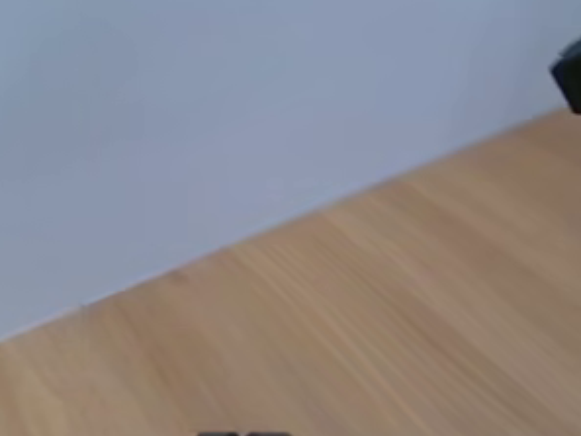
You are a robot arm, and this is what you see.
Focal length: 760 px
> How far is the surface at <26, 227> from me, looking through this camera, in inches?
19.7in
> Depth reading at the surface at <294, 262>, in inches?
18.3in
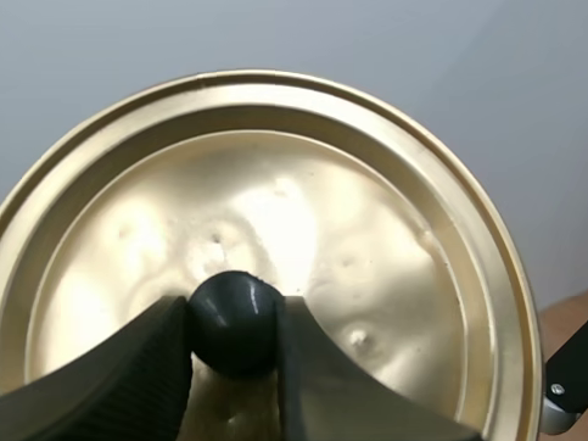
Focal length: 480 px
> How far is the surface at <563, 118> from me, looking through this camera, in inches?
22.6in
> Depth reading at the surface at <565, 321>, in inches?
25.7in
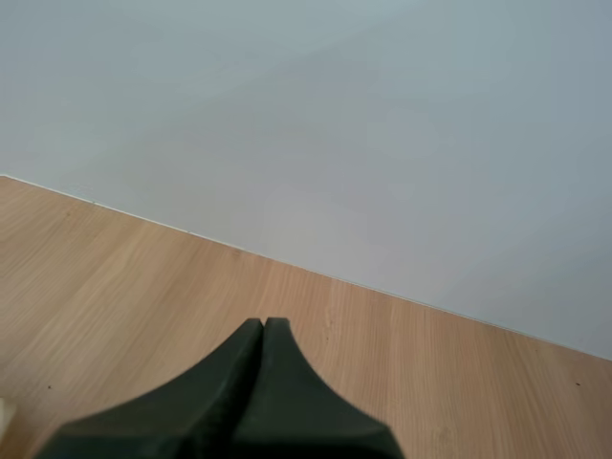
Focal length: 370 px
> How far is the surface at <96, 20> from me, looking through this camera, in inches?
13.4in
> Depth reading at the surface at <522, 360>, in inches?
17.8in
